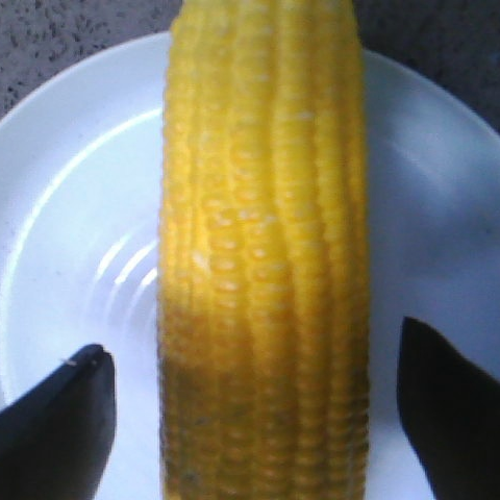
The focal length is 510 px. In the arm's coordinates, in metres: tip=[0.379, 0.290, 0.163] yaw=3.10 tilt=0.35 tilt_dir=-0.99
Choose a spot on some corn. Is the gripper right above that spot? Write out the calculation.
Corn: at (264, 270)
Spot straight below the gripper: (262, 378)
Error right in the image ≈ 0.005 m
Error up in the image ≈ 0.027 m
Image right, in the arm's axes = (cos(yaw), sin(yaw)) = (cos(3.10), sin(3.10)) = (-0.999, 0.042)
Image up, in the arm's axes = (-sin(yaw), cos(yaw)) = (-0.042, -0.999)
Move = error right * image right + error up * image up = 0.005 * (-0.999, 0.042) + 0.027 * (-0.042, -0.999) = (-0.006, -0.027) m
Target = tip + move = (0.379, 0.290) + (-0.006, -0.027) = (0.373, 0.263) m
Distance to move = sqrt((-0.006)^2 + (-0.027)^2) = 0.028 m
Lined up (within 0.02 m)? 0.028 >= 0.02, so no
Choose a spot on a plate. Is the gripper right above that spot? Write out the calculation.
Plate: at (41, 257)
Spot straight below the gripper: (262, 378)
Error right in the image ≈ -0.075 m
Error up in the image ≈ 0.024 m
Image right, in the arm's axes = (cos(yaw), sin(yaw)) = (cos(3.10), sin(3.10)) = (-0.999, 0.042)
Image up, in the arm's axes = (-sin(yaw), cos(yaw)) = (-0.042, -0.999)
Move = error right * image right + error up * image up = -0.075 * (-0.999, 0.042) + 0.024 * (-0.042, -0.999) = (0.074, -0.027) m
Target = tip + move = (0.379, 0.290) + (0.074, -0.027) = (0.453, 0.263) m
Distance to move = sqrt(0.074^2 + (-0.027)^2) = 0.079 m
Lined up (within 0.02 m)? 0.079 >= 0.02, so no
